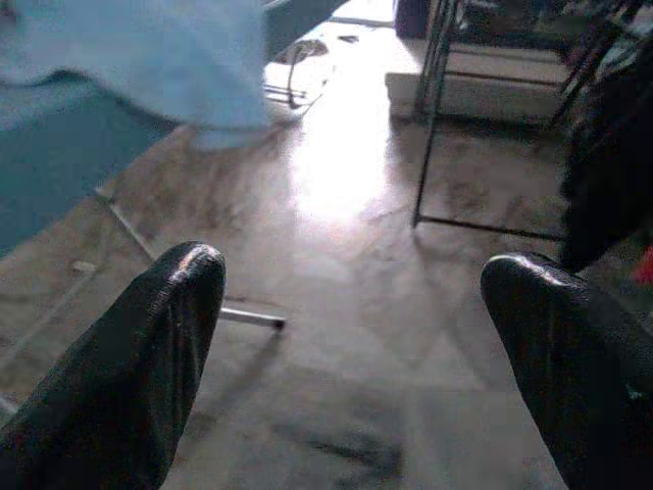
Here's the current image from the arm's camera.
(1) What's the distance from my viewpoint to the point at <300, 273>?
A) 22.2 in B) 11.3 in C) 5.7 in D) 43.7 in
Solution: D
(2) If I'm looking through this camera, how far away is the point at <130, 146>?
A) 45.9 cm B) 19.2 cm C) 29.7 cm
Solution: B
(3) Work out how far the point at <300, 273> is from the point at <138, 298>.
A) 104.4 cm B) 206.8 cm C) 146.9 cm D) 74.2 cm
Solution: A
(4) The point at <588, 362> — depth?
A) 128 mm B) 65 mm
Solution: B
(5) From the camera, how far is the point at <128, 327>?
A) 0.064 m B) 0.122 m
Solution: A
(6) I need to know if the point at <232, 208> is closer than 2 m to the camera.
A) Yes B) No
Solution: A
